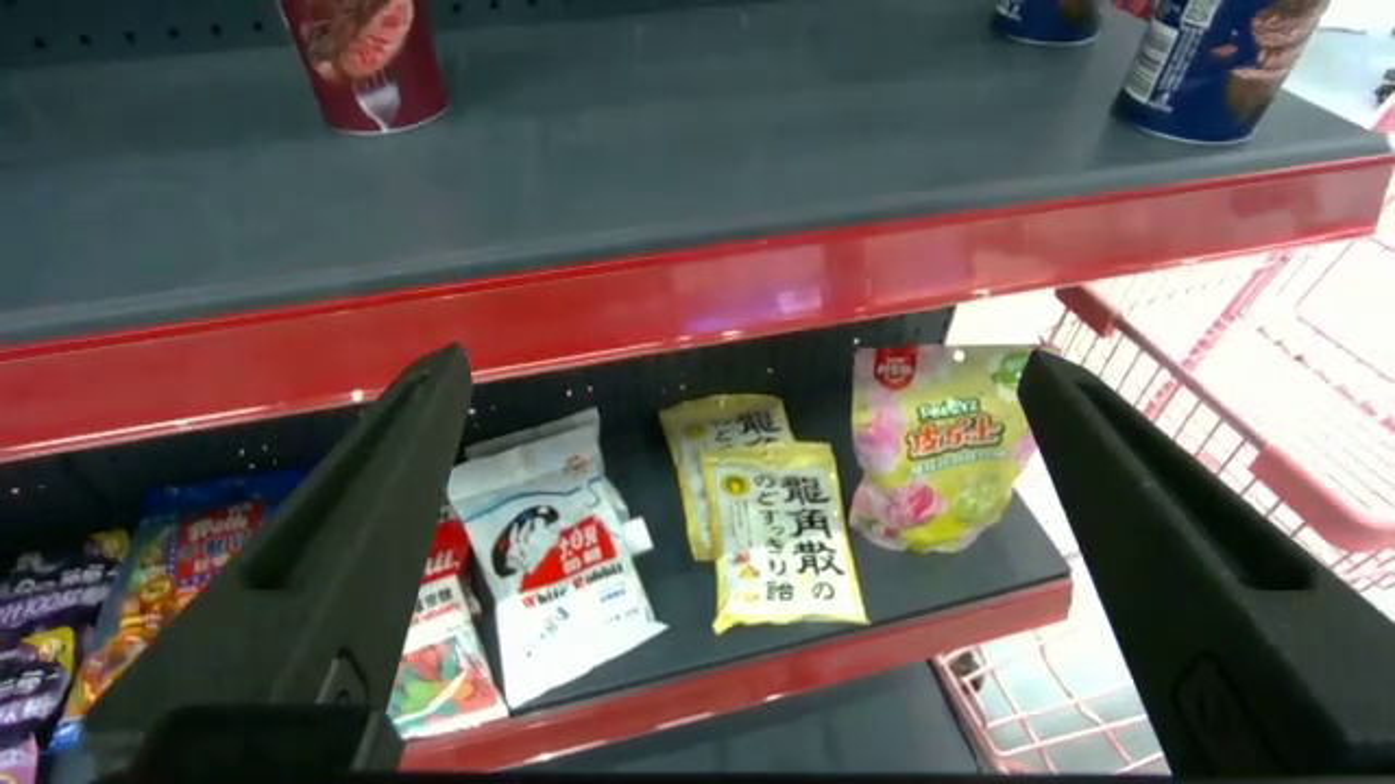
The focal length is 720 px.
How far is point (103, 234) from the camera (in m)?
0.300
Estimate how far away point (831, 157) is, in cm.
33.3
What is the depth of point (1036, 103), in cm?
37.6
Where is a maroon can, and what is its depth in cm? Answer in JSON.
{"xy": [365, 46], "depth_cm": 33.4}
